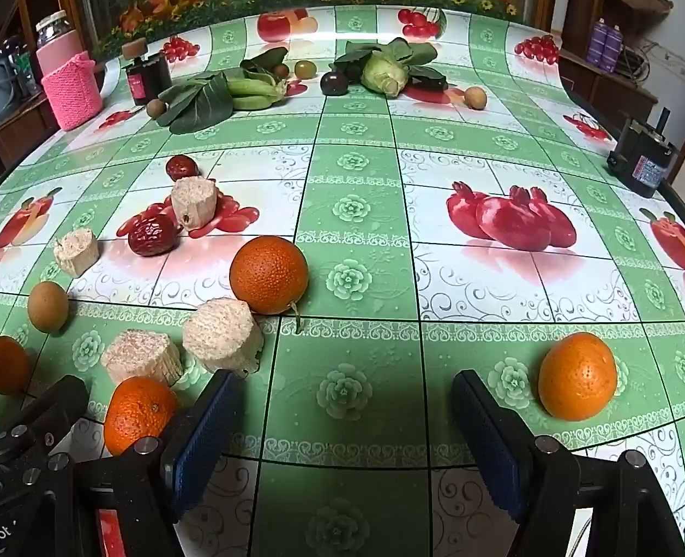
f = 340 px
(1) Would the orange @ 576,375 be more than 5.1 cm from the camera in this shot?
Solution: Yep
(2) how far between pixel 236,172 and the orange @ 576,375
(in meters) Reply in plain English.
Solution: From pixel 236,172 to the orange @ 576,375 it is 0.22 m.
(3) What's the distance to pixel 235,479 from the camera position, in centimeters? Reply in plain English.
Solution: The depth of pixel 235,479 is 10 cm.
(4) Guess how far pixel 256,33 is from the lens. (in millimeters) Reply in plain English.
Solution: Looking through the camera, pixel 256,33 is about 398 mm away.
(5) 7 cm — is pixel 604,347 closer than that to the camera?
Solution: Nope
